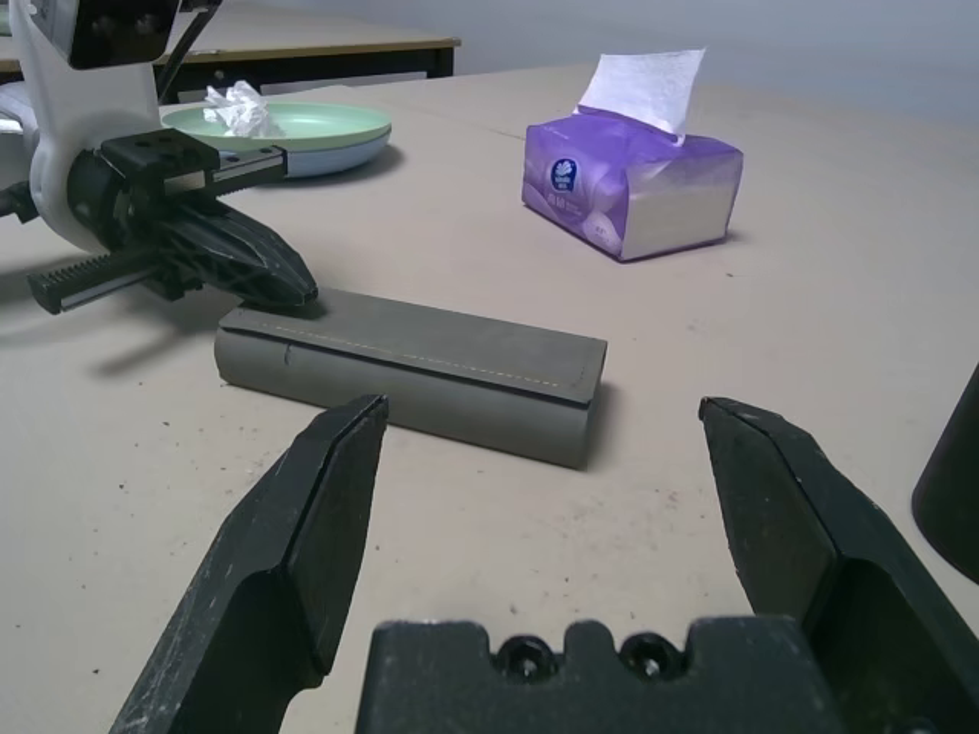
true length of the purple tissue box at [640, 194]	14cm
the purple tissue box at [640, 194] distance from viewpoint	36cm
